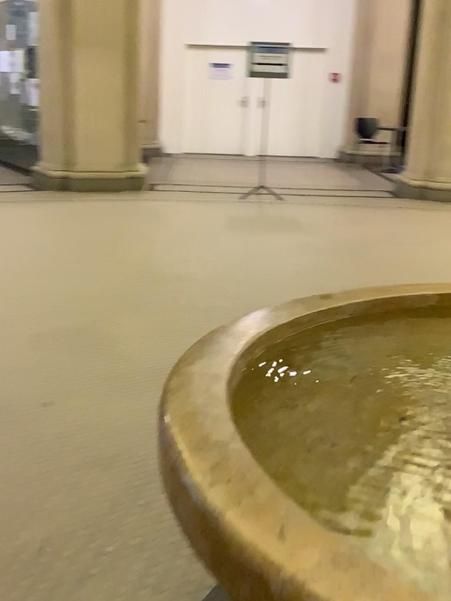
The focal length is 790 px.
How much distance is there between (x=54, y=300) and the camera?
475 centimetres

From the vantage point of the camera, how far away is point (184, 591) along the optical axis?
7.26ft

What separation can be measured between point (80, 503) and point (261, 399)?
3.60 feet

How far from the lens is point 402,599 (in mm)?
952

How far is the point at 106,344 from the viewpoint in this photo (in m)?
4.09

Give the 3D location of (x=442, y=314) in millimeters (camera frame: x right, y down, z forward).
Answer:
(638, 42, 2346)

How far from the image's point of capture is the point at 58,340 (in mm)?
4115

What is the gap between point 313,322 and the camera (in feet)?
6.90

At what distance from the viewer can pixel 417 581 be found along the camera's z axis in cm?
121

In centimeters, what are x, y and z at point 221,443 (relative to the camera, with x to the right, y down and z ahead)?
(-1, 24, 132)

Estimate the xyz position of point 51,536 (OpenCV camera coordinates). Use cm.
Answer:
(-54, 72, 242)

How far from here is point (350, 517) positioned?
1392mm

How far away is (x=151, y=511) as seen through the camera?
102 inches
